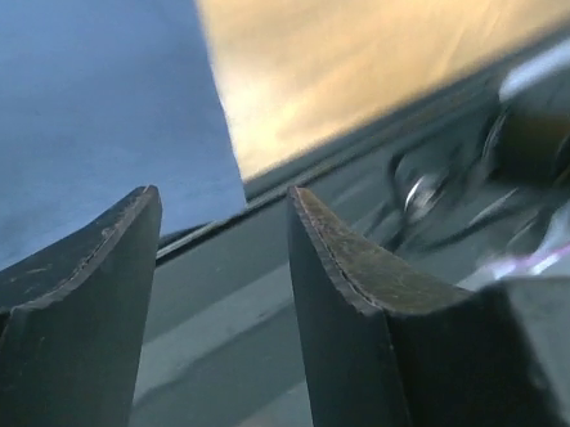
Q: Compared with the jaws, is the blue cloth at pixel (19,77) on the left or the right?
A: left
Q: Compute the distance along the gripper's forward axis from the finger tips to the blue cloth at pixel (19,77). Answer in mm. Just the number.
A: 89
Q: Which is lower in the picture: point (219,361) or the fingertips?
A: point (219,361)
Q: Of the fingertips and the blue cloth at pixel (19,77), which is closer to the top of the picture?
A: the blue cloth at pixel (19,77)
